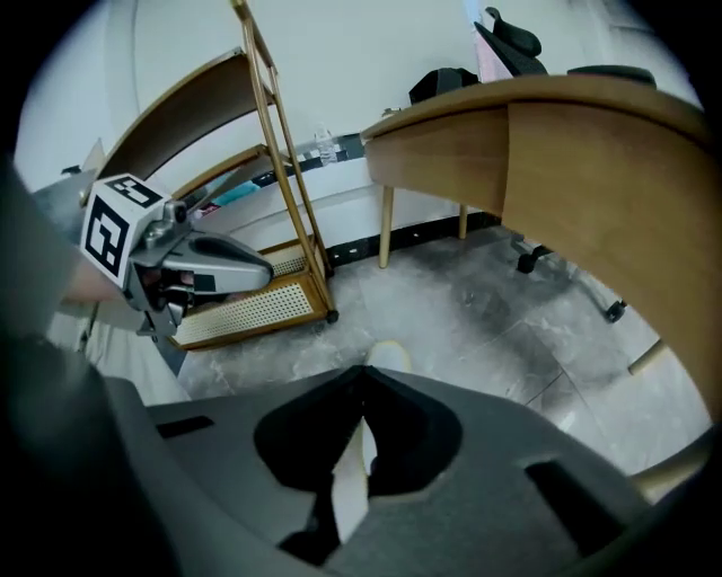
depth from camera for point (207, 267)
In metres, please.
0.119 metres.
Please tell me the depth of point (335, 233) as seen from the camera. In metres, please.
0.663 metres.
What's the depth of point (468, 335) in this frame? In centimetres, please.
39.0 centimetres.
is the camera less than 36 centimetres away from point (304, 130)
Nope.
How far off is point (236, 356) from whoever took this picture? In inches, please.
18.5 inches.
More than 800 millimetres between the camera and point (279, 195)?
Nope.
